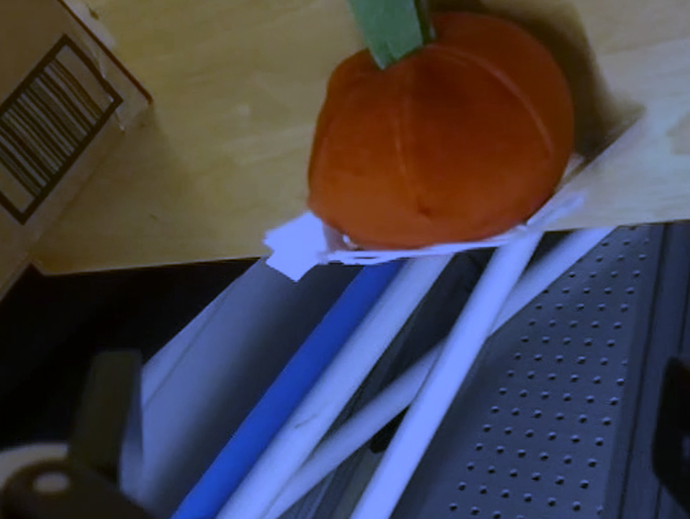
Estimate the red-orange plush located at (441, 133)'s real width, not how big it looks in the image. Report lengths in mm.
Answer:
79 millimetres
